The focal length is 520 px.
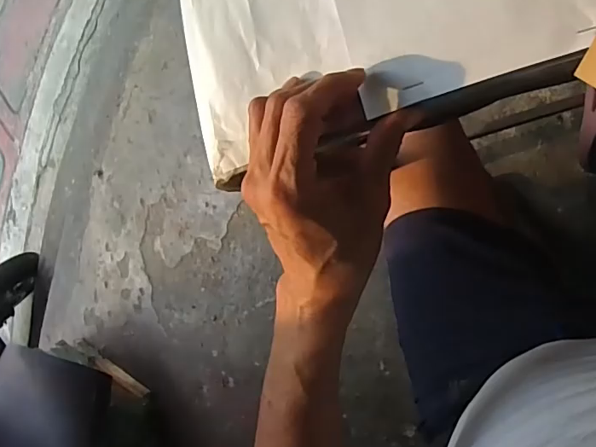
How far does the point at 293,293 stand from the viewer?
326 millimetres

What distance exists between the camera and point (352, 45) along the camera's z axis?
298mm

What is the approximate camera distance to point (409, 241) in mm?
599

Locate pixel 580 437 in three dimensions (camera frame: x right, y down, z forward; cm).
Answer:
(18.4, 15.2, 29.9)

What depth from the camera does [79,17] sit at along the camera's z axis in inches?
78.95

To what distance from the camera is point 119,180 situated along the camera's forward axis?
1.388 meters

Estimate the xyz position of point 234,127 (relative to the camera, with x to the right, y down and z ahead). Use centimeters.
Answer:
(-4.5, -6.4, 35.3)

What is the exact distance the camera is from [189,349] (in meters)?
1.338

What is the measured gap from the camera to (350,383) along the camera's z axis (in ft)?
3.816

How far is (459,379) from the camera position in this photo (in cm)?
48.2

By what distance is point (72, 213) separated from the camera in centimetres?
158.5

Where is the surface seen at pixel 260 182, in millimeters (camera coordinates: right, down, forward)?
(-21, -22, 284)
